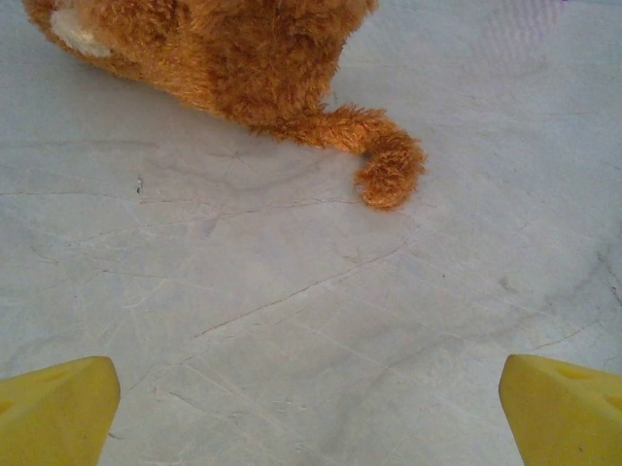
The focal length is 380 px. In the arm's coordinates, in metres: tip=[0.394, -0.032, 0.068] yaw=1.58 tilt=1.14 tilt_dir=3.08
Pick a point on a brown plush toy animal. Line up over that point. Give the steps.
Brown plush toy animal: at (243, 58)
Spot straight below the gripper: (287, 426)
Offset right in the picture ≈ -0.028 m
Offset up in the picture ≈ 0.129 m
Picture right, in the arm's axes = (cos(yaw), sin(yaw)) = (cos(1.58), sin(1.58)) = (-0.009, 1.000)
Picture up, in the arm's axes = (-sin(yaw), cos(yaw)) = (-1.000, -0.009)
Move = offset right × picture right + offset up × picture up = -0.028 × (-0.009, 1.000) + 0.129 × (-1.000, -0.009) = (-0.129, -0.029) m
New position = tip + move = (0.394, -0.032) + (-0.129, -0.029) = (0.265, -0.061) m
Length of the move = √((-0.129)² + (-0.029)²) = 0.132 m
Lined up before moving (within 0.02 m)? 0.132 ≥ 0.02, so no
